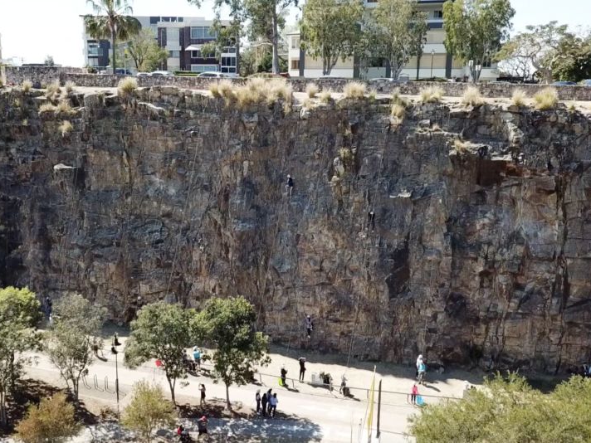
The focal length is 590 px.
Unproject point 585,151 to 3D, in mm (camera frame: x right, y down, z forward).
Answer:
(14566, -3533, 30686)

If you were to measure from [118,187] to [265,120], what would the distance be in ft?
32.9

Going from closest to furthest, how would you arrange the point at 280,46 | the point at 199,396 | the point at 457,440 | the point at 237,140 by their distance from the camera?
the point at 457,440 → the point at 199,396 → the point at 237,140 → the point at 280,46

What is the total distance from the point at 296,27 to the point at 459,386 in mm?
40216

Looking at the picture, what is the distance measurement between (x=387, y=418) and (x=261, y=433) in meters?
5.70

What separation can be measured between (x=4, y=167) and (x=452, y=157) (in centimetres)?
2760

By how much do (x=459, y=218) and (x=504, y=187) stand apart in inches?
107

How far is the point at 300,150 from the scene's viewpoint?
34.2 metres

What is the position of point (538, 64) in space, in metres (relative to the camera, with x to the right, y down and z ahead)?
(16.93, -11.01, 42.41)

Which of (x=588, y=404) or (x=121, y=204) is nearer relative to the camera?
(x=588, y=404)

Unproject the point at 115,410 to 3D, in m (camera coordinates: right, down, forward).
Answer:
(-8.19, 8.61, 26.38)

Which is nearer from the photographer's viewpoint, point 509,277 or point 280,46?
point 509,277

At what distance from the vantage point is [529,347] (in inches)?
1244

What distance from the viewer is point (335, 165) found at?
33216 mm

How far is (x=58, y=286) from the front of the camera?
36.2m

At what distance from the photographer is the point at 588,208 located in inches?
1212

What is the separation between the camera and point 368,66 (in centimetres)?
5102

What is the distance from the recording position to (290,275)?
33522mm

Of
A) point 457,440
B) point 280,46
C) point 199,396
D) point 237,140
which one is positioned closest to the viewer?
point 457,440

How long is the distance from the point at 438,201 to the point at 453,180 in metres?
1.40

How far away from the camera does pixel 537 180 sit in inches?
1211

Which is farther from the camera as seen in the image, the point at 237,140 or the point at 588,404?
the point at 237,140

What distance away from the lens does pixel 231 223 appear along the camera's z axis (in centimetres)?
3414
